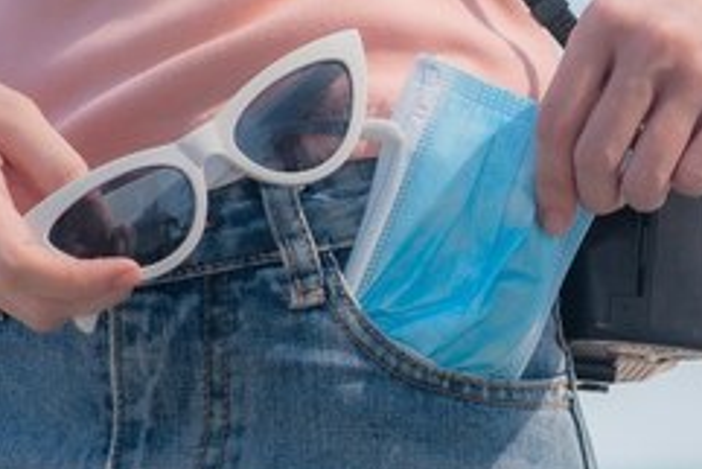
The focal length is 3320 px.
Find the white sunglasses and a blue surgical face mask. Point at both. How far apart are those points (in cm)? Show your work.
White sunglasses: at (217, 152), depth ≈ 125.5 cm
Blue surgical face mask: at (461, 228), depth ≈ 127.7 cm
Offset across the image ≈ 9.5 cm
Depth offset = 127.7 − 125.5 = 2.2 cm
Distance = √(offset across the image² + depth offset²) = √(9.5² + 2.2²) = 9.8 cm
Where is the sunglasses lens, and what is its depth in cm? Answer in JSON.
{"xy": [129, 217], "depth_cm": 125.3}
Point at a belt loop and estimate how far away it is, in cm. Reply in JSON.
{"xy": [295, 246], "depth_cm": 126.5}
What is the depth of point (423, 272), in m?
1.270
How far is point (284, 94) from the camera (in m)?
1.268
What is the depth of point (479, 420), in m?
1.272
